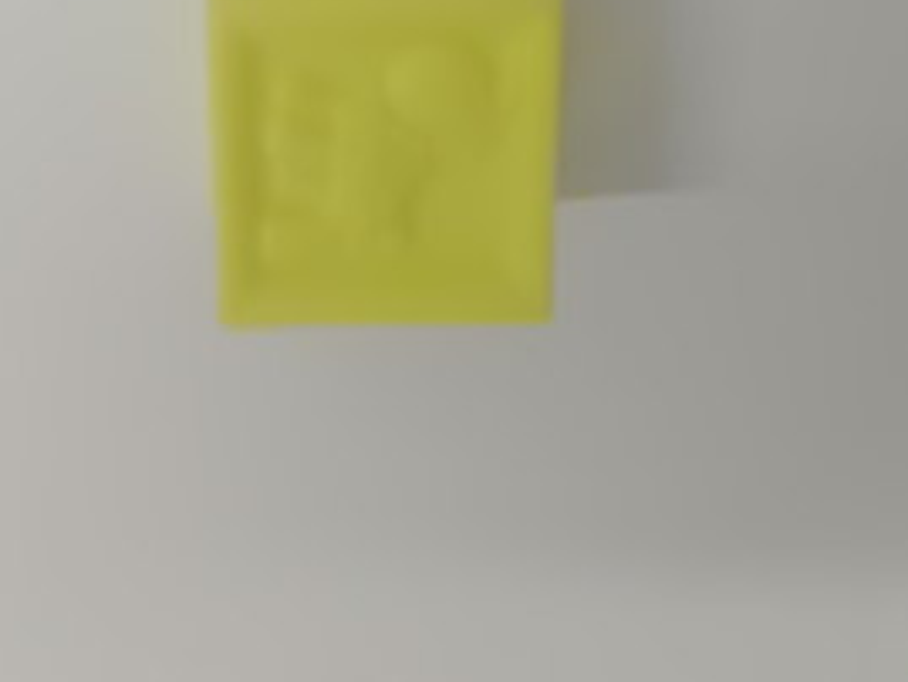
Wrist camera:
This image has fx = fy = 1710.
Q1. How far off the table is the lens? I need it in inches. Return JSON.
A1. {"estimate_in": 11.9}

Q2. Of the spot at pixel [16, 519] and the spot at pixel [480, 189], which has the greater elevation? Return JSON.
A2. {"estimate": "spot at pixel [480, 189]"}

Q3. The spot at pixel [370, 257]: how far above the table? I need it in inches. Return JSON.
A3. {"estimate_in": 2.1}

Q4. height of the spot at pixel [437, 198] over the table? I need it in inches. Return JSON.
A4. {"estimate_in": 2.0}

